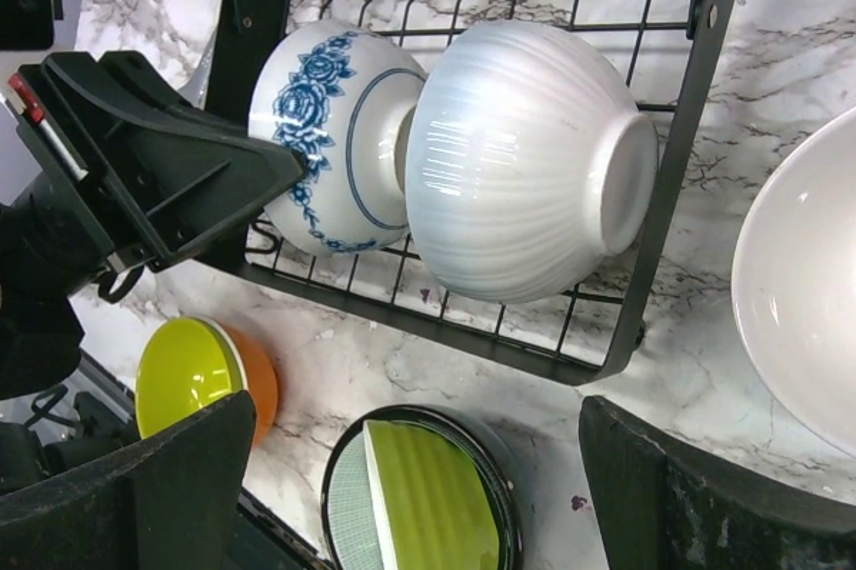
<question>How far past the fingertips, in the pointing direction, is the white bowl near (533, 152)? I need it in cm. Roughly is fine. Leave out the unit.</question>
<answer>9</answer>
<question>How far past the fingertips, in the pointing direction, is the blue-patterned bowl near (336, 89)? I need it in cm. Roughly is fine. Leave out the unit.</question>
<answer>16</answer>
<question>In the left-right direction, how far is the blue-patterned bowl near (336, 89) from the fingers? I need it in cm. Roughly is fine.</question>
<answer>4 left</answer>
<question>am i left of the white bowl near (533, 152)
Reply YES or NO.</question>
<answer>YES</answer>
